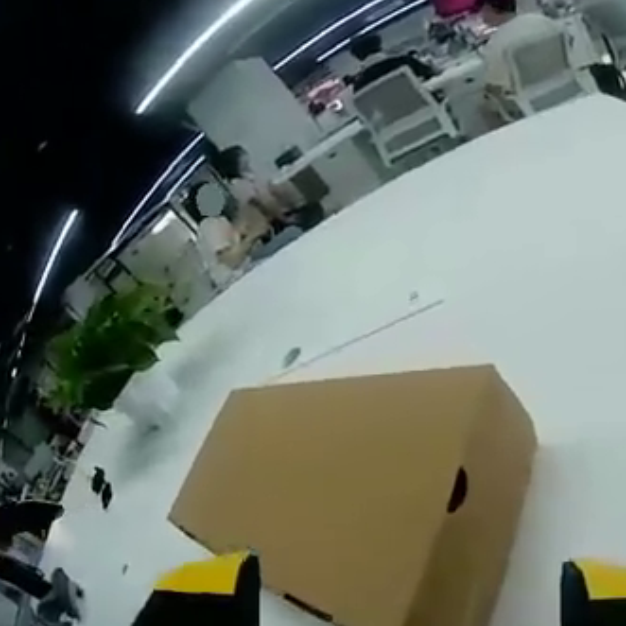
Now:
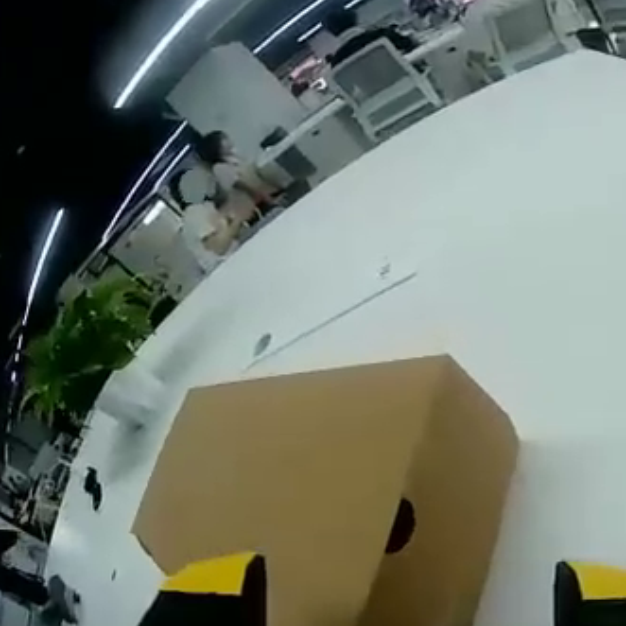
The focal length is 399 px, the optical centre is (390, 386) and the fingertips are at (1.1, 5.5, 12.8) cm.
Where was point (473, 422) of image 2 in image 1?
[508, 423]
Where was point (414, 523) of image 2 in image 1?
[463, 495]
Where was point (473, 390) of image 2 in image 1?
[509, 395]
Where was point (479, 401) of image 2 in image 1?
[512, 405]
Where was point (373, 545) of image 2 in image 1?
[427, 514]
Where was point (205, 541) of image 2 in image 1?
[246, 528]
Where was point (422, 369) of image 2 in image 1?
[468, 377]
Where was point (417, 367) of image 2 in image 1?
[463, 375]
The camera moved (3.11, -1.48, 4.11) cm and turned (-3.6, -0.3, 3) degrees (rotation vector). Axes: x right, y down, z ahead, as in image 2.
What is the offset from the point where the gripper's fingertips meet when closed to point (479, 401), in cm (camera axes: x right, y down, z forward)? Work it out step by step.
Same point in image 1: (512, 405)
Lens distortion: too large to triangulate
Depth by eye: about 18.0 cm
Right of the camera = (x - centre x) * depth / focal length = (479 - 390) * 18.0 / 399 = 4.0 cm
Down from the camera = (y - centre y) * depth / focal length = (401 - 386) * 18.0 / 399 = 0.7 cm
From the fingertips = (right, down, depth) - fingertips = (4.0, 0.7, 18.0) - (1.1, 5.5, 12.8) = (2.9, -4.8, 5.2) cm
Would closing now pinch that exact spot? no
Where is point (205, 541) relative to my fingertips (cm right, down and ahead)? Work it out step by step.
Same point in image 1: (246, 528)
Lens distortion: too large to triangulate
Depth by eye: about 20.6 cm
Right of the camera: about -11.0 cm
Down from the camera: about 9.2 cm
From the fingertips = (right, down, depth) - fingertips = (-11.0, 9.2, 20.6) - (1.1, 5.5, 12.8) = (-12.1, 3.7, 7.8) cm
Would closing now pinch that exact spot? no
